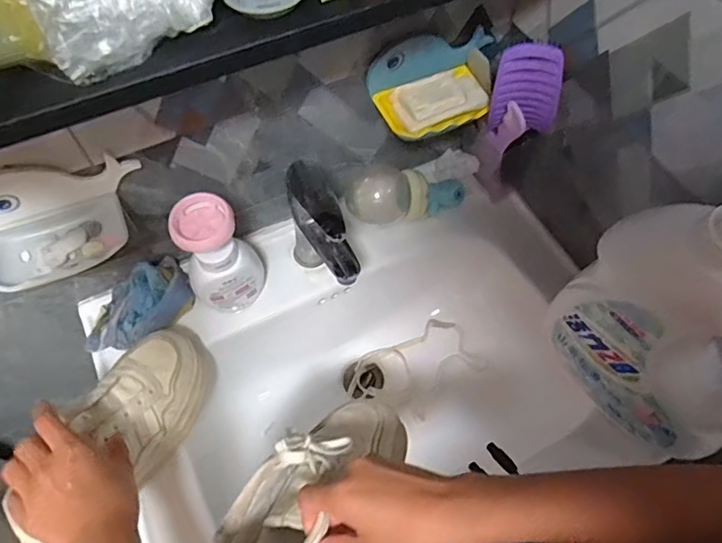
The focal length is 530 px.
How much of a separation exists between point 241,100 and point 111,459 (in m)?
0.36

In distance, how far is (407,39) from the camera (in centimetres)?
56.5

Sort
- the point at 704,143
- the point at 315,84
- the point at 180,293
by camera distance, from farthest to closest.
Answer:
the point at 180,293, the point at 315,84, the point at 704,143

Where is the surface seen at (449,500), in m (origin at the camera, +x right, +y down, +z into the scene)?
(0.061, 0.158, 0.363)

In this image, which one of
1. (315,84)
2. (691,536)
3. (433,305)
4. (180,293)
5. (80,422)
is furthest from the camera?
(433,305)

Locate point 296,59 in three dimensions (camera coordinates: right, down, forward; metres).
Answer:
(-0.064, -0.211, 0.528)

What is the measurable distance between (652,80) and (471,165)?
0.27 meters

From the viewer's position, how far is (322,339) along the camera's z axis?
76.2 cm

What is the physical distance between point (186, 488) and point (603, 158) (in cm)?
56.7

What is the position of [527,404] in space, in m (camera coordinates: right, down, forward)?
(0.210, 0.167, 0.666)

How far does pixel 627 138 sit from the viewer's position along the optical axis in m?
0.52

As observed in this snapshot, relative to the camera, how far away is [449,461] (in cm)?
66.0

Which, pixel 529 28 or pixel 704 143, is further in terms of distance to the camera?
pixel 529 28

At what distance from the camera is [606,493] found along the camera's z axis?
1.147 ft

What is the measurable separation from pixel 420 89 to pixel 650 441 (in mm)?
441

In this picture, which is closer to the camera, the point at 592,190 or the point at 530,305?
the point at 592,190

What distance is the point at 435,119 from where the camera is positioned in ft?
1.88

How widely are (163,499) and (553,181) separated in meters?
0.57

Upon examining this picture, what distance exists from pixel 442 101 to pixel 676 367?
0.35 meters

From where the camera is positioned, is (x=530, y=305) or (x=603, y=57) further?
(x=530, y=305)

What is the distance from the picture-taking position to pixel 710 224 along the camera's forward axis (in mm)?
386

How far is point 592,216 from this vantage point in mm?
626

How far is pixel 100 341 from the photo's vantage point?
0.62 metres
